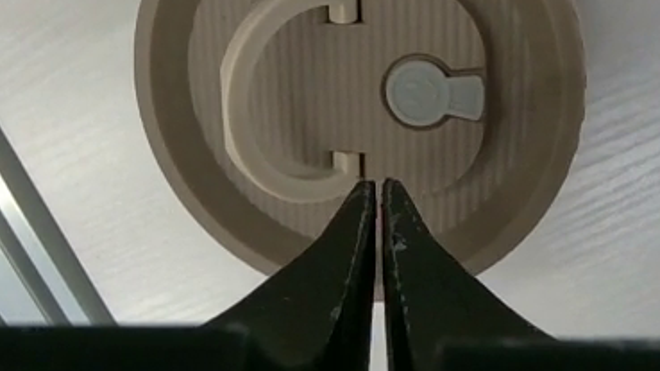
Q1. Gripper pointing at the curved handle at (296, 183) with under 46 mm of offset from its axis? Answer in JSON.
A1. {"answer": true}

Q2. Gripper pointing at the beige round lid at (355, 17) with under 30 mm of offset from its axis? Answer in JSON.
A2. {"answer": true}

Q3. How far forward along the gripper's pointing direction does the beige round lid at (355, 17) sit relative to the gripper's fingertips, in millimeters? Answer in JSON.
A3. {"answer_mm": 42}

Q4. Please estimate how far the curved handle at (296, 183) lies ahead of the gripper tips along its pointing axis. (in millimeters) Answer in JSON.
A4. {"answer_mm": 17}

